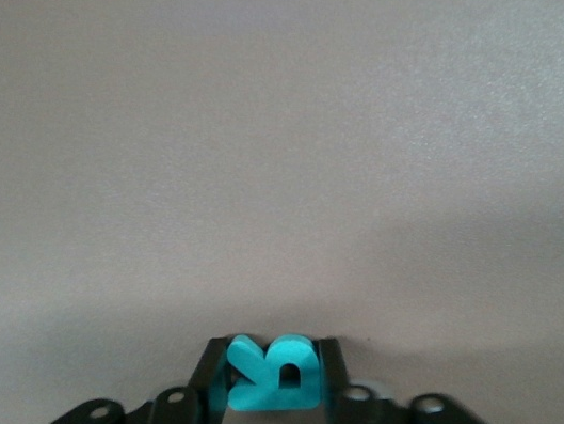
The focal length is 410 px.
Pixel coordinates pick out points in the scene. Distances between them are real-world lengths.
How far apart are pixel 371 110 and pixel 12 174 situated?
0.15m

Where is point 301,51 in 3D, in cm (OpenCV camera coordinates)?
(0.8, -6.3, 16.3)

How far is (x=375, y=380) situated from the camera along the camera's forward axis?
0.16 meters

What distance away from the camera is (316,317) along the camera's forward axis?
0.527 feet

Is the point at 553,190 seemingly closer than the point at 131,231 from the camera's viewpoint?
Yes

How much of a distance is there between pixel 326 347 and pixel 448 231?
6.3 centimetres

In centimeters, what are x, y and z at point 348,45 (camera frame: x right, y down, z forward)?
(2.6, -6.5, 16.0)

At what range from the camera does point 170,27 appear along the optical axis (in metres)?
0.17

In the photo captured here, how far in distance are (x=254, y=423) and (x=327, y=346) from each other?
47 millimetres

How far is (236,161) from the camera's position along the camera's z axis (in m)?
0.17

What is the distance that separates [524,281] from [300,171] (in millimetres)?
94

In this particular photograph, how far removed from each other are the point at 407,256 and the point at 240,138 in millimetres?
80

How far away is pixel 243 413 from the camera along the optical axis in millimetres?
164

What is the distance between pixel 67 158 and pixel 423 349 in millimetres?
163

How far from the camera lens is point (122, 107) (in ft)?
0.56

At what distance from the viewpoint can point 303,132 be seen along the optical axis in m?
0.16

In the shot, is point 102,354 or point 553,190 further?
point 102,354

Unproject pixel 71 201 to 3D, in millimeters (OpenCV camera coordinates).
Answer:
(-87, -4, 175)

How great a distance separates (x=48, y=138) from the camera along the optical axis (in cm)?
17.7

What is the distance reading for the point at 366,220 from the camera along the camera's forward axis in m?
0.16
